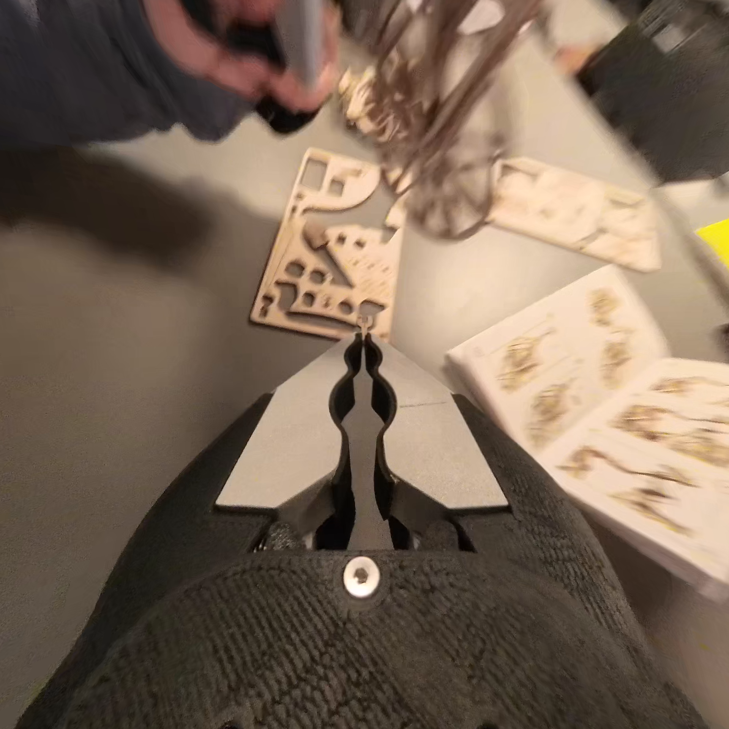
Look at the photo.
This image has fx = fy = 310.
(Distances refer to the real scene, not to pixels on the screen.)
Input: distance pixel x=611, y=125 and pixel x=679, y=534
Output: Roughly 0.524 m
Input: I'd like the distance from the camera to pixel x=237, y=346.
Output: Roughly 0.191 m
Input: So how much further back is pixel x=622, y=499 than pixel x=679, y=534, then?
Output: Roughly 0.021 m
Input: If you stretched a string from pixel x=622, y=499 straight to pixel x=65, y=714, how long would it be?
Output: Roughly 0.212 m
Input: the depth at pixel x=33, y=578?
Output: Roughly 0.137 m
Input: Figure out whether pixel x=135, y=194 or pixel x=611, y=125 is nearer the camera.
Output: Pixel x=135, y=194
